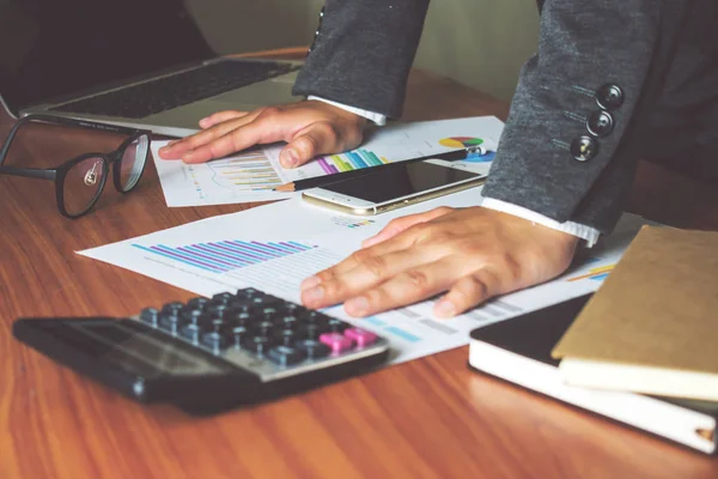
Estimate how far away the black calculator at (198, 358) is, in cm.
84.1
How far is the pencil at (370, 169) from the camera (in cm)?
117.7
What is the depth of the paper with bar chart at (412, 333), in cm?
100.5
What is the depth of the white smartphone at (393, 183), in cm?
114.5
